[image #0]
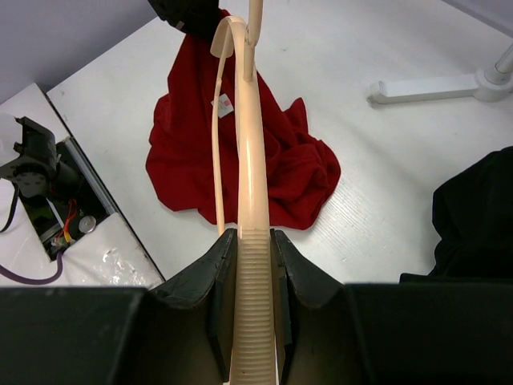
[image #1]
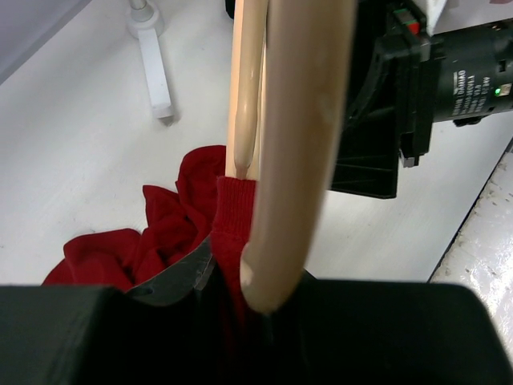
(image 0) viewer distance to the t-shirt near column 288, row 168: 44.5 cm
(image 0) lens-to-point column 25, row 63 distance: 62.7 cm
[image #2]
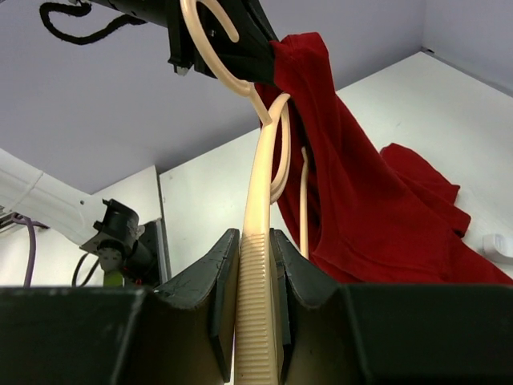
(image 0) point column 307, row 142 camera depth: 48.9 cm
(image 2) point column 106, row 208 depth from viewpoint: 47.9 cm
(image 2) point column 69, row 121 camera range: 65.5 cm
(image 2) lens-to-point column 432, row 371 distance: 2.9 cm
